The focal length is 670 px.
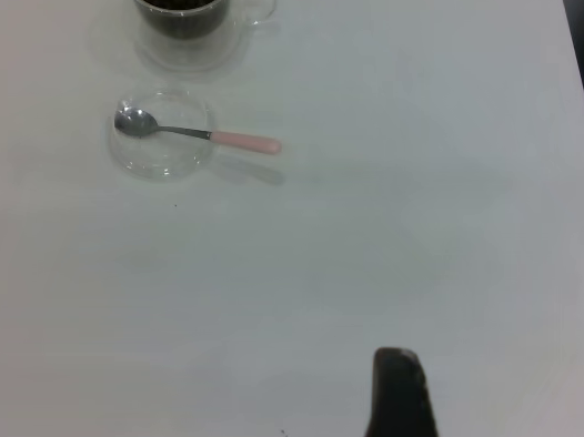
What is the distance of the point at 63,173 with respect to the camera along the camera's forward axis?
1.727 ft

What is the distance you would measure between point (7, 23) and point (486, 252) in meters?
0.451

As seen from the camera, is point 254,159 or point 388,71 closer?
point 254,159

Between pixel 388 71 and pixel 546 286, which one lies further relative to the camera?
pixel 388 71

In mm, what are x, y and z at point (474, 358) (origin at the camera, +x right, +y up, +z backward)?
(126, -97, -472)

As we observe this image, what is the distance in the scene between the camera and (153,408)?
0.447m

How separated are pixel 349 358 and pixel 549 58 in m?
0.331

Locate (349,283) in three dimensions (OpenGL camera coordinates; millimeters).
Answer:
(42, -48, -494)

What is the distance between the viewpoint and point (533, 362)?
1.551ft

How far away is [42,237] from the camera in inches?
19.69

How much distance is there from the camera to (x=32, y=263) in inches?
19.30

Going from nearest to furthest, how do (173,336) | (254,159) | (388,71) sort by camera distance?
(173,336)
(254,159)
(388,71)

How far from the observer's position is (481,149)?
0.554 meters

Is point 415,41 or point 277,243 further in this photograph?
point 415,41

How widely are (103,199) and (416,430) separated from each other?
0.454 metres

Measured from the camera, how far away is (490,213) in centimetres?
52.6

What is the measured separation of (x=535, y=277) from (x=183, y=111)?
0.305 meters

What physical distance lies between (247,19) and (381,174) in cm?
19.6

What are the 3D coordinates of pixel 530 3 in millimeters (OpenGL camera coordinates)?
(220, 199, -631)

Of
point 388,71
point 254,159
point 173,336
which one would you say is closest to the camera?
point 173,336

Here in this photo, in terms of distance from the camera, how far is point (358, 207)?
0.523m

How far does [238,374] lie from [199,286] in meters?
0.070

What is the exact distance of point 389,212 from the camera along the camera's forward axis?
1.716 ft
